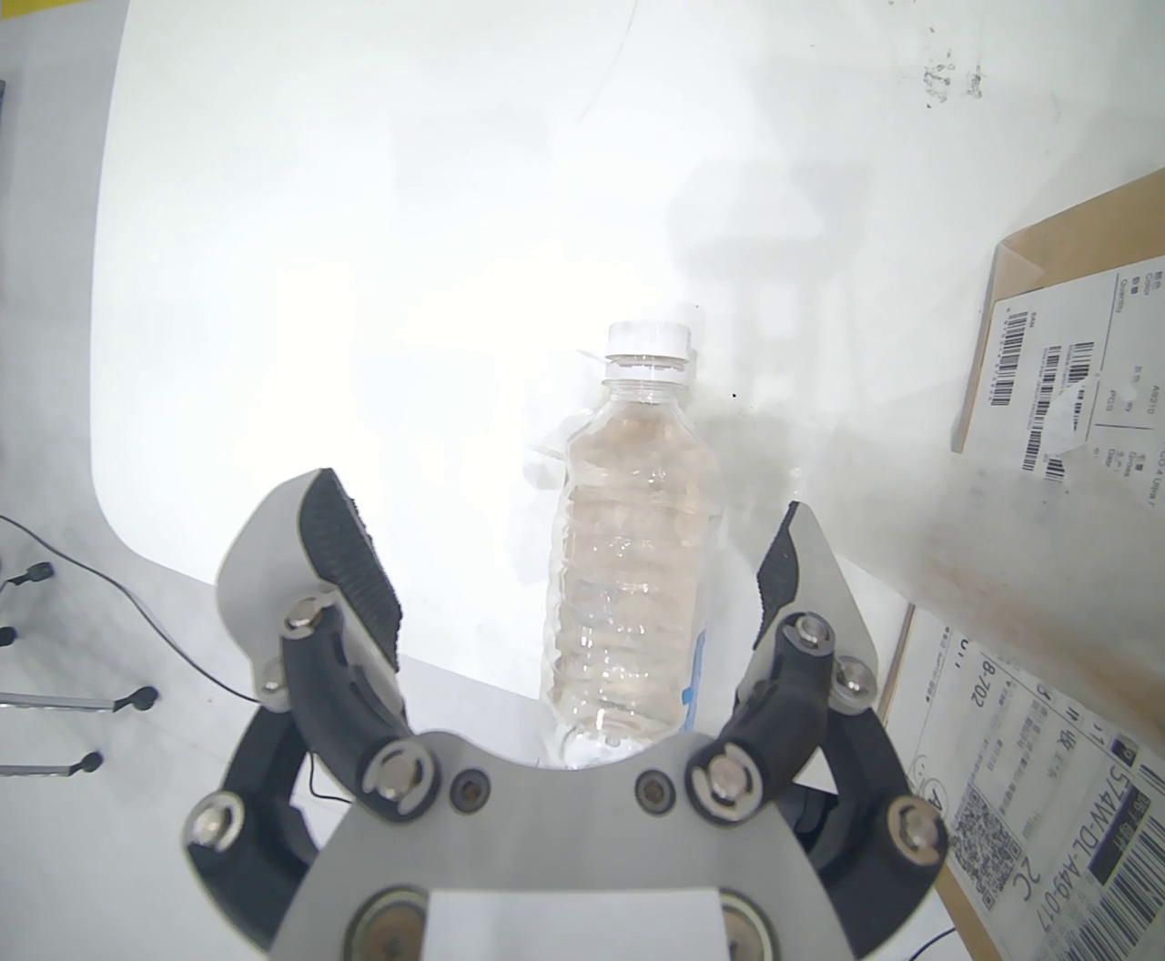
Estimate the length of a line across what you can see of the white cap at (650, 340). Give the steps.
Physical size ≈ 2.8 cm
Endpoints: (608, 338), (689, 342)
Size in pixels = √((689 - 608)² + (342 - 338)²) = 81 px
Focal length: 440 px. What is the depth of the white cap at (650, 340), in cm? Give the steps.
Depth = focal length × physical size / size in pixels = 440 × 2.8 / 81 = 15.2 cm
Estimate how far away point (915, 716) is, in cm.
17.1
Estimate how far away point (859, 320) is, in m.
0.171
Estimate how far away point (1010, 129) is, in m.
0.146
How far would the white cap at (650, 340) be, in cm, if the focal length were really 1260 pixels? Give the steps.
Depth = focal length × physical size / size in pixels = 1260 × 2.8 / 81 = 43.6 cm
